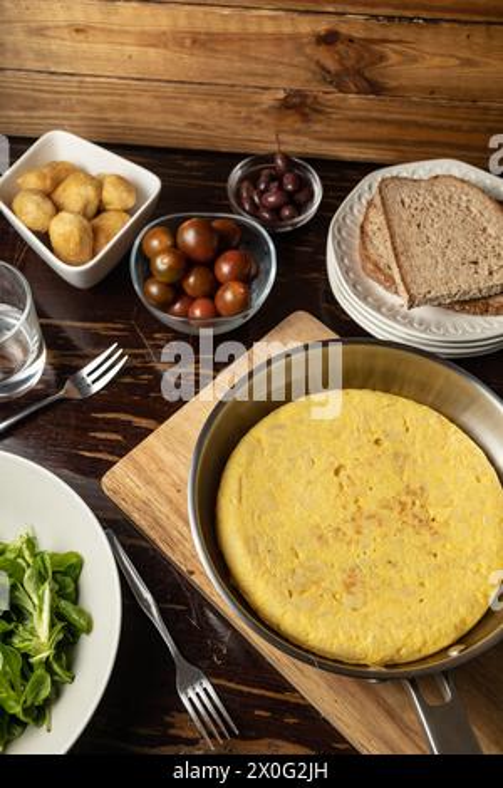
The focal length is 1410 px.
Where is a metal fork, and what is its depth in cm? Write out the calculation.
Position in the image: (185, 669)
Endpoints: (106, 530), (222, 741)
Size in the image = √((222 - 106)² + (741 - 530)²) = 241 px
Actual size ≈ 17.5 cm
Depth = focal length × actual size / size in the image = 1410 × 17.5 / 241 = 102.4 cm
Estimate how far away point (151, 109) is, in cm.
127.5
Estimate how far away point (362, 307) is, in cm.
116.6
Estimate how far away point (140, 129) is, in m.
1.295
